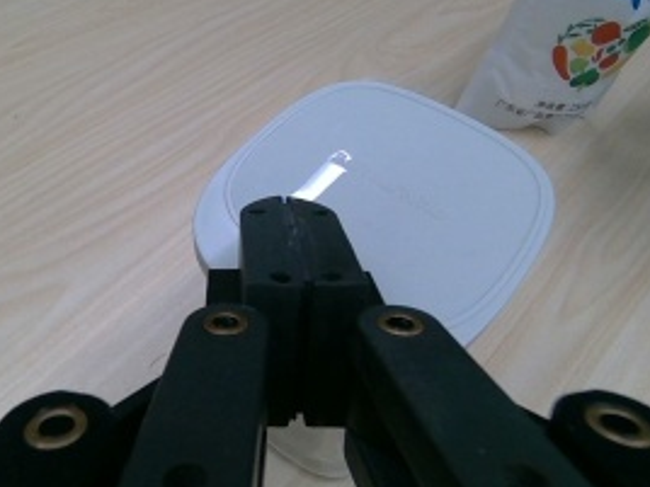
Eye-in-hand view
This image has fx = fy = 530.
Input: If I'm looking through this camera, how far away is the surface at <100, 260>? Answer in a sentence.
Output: It's 24.2 cm away.
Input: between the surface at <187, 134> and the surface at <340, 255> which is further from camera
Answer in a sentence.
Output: The surface at <187, 134> is more distant.
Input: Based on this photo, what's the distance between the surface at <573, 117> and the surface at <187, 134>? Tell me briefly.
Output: 23.5 cm
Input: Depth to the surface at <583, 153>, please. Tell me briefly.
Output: Maybe 34.8 cm.
